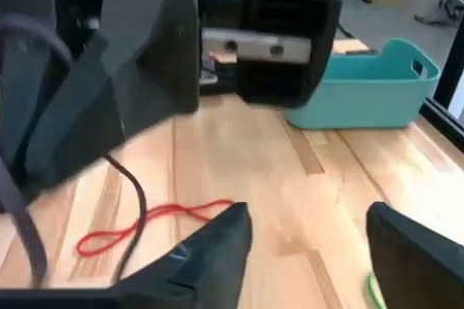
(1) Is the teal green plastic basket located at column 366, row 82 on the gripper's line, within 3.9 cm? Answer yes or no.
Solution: No.
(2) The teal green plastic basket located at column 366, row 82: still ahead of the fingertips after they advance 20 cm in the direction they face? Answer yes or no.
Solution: Yes.
